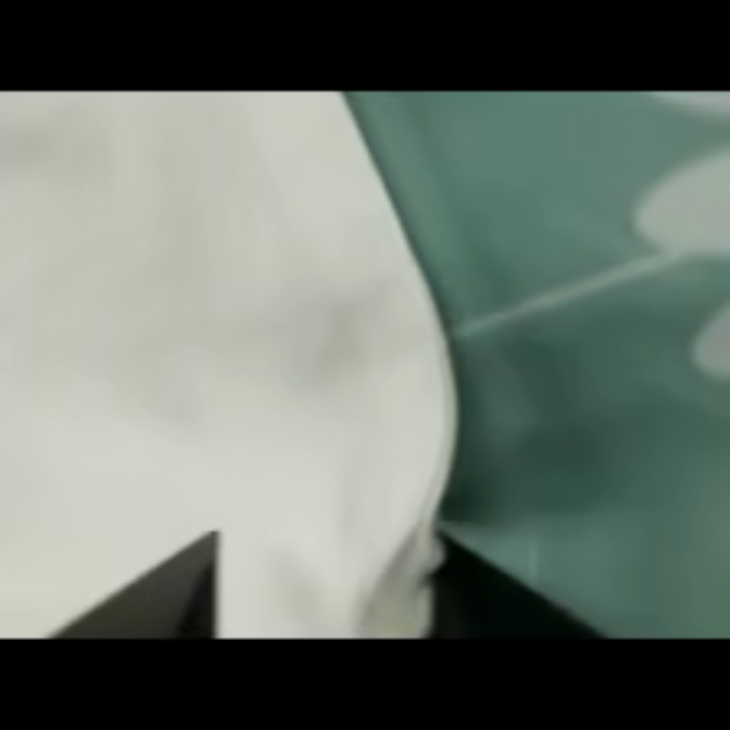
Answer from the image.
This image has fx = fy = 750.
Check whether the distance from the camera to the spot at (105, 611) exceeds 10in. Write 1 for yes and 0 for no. 0
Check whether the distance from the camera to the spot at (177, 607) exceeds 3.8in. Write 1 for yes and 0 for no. 1
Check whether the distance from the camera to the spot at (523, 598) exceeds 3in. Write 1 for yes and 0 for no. 1
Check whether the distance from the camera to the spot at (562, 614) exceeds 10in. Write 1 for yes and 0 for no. 0
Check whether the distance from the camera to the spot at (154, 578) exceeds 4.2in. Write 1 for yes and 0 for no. 1
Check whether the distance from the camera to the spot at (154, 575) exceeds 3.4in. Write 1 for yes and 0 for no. 1
